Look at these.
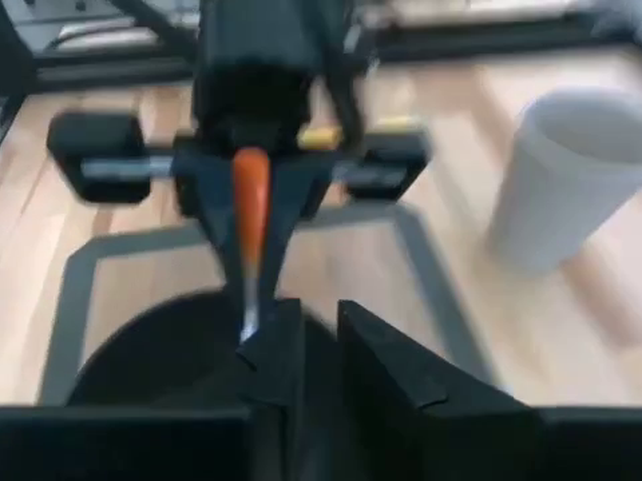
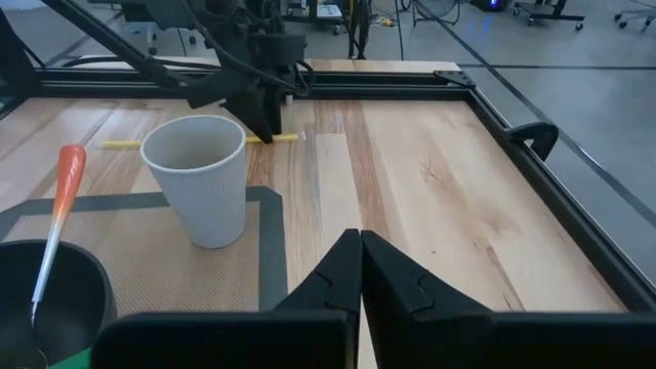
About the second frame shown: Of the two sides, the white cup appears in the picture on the left.
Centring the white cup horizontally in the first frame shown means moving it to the left.
